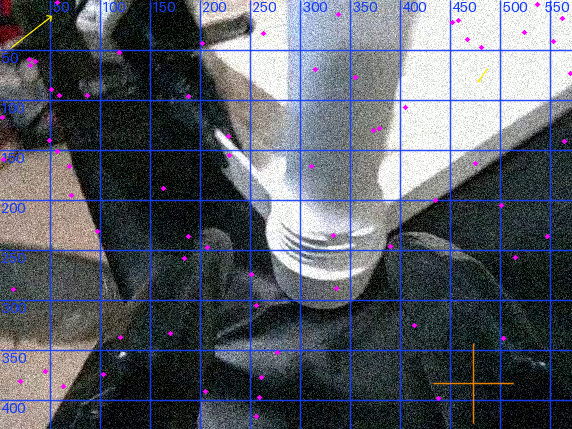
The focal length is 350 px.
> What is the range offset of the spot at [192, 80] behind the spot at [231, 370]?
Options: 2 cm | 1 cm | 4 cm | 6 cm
4 cm
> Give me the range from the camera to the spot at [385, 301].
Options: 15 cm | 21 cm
21 cm
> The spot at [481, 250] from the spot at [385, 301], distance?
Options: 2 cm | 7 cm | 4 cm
7 cm
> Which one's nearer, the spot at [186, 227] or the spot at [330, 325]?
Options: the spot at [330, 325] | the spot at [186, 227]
the spot at [330, 325]
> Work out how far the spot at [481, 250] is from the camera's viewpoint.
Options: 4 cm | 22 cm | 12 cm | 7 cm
22 cm
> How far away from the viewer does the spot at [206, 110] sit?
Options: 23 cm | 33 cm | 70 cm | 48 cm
23 cm
